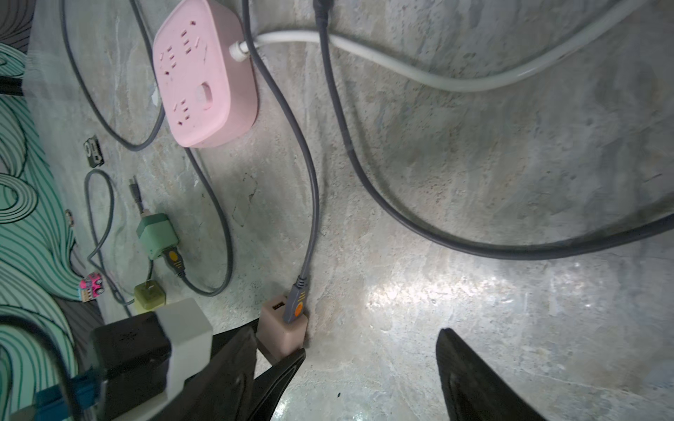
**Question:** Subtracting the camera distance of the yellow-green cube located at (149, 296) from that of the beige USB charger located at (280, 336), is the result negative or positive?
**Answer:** negative

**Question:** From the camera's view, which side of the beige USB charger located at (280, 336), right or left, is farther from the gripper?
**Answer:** left

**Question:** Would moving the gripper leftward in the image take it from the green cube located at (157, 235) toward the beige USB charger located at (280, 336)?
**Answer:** no

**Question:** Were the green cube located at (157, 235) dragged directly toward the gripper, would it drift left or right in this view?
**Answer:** right

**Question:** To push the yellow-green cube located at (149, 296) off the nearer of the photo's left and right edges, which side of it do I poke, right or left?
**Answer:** right

